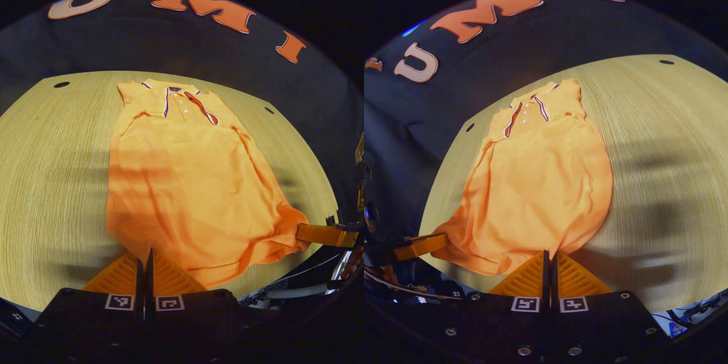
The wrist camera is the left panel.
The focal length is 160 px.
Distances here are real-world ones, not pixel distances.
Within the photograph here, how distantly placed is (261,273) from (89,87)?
66.7 cm

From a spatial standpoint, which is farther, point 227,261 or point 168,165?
point 168,165

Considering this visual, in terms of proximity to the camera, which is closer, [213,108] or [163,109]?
[163,109]

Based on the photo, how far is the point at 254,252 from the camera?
0.675ft

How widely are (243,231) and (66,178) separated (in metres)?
0.282

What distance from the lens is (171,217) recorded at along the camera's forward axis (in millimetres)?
204

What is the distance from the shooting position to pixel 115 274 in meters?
0.095

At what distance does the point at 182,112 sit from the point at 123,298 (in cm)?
39.4

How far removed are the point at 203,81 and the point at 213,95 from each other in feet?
0.654

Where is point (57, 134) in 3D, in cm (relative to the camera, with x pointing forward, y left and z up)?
(23.0, 23.2, 10.9)

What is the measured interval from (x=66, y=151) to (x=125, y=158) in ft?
0.347

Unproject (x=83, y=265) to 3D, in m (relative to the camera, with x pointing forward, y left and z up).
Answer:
(0.141, 0.111, -0.115)

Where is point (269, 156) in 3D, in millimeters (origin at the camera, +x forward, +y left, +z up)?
(369, -228, 73)

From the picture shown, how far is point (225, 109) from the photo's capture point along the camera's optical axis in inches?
17.10

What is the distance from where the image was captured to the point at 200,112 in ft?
1.252

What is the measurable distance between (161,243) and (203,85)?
2.161 feet

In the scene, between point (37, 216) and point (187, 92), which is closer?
point (37, 216)

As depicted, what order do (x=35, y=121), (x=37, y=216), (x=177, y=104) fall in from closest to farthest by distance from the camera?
(x=37, y=216) → (x=35, y=121) → (x=177, y=104)

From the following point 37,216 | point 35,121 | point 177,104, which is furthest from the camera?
point 177,104

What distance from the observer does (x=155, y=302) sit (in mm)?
63

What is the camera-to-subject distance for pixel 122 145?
0.827ft

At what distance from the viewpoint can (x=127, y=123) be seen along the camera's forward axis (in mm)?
285

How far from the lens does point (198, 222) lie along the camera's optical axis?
210 millimetres
